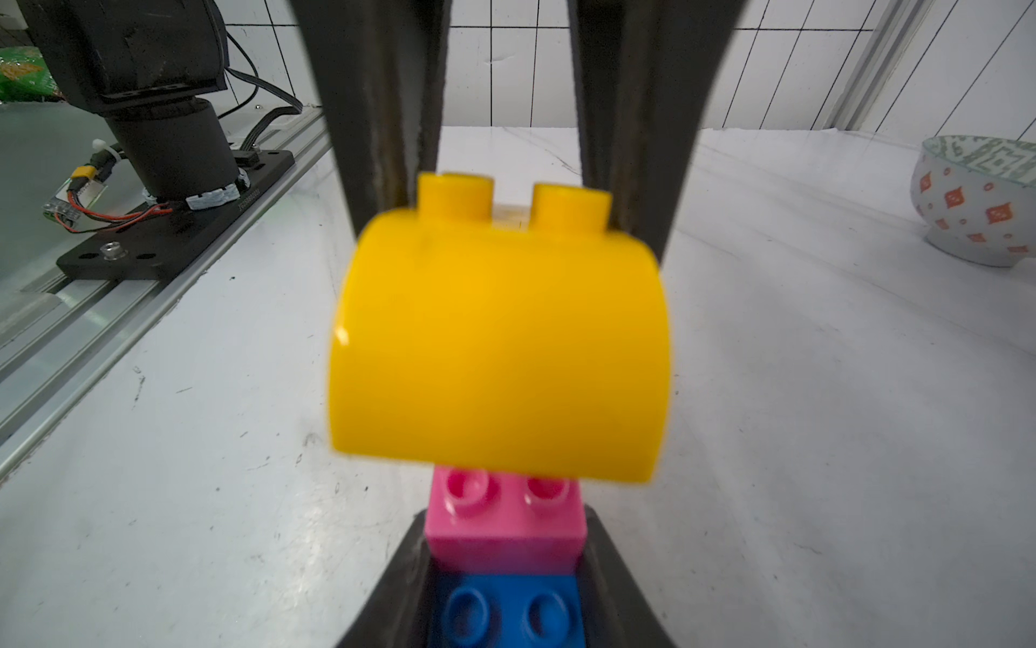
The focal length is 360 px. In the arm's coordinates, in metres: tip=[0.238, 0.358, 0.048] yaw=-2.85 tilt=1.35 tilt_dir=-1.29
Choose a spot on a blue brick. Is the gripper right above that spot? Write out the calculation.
Blue brick: at (505, 611)
Where the gripper would land: (497, 578)
Gap right in the image: about -0.001 m
Gap up in the image: about -0.020 m
Image right, in the arm's axes = (cos(yaw), sin(yaw)) = (cos(-2.85), sin(-2.85)) = (-0.958, -0.287)
Image up, in the arm's axes = (-sin(yaw), cos(yaw)) = (0.287, -0.958)
Move = gap right * image right + gap up * image up = -0.001 * (-0.958, -0.287) + (-0.020) * (0.287, -0.958) = (-0.005, 0.019) m
Target = tip + move = (0.238, 0.358) + (-0.005, 0.019) = (0.233, 0.377) m
Length of the move = sqrt((-0.005)^2 + 0.019^2) = 0.01965 m
Lined up (within 0.02 m)? 0.01965 < 0.02, so yes
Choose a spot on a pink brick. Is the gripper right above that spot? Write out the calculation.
Pink brick: at (505, 519)
Where the gripper would land: (497, 578)
Gap right in the image: about -0.002 m
Gap up in the image: about -0.011 m (as if seen from straight overhead; perspective puts the point's pixel above the landing spot)
Image right, in the arm's axes = (cos(yaw), sin(yaw)) = (cos(-2.85), sin(-2.85)) = (-0.958, -0.287)
Image up, in the arm's axes = (-sin(yaw), cos(yaw)) = (0.287, -0.958)
Move = gap right * image right + gap up * image up = -0.002 * (-0.958, -0.287) + (-0.011) * (0.287, -0.958) = (-0.001, 0.011) m
Target = tip + move = (0.238, 0.358) + (-0.001, 0.011) = (0.237, 0.369) m
Length of the move = sqrt((-0.001)^2 + 0.011^2) = 0.011 m
Lined up (within 0.02 m)? 0.011 < 0.02, so yes
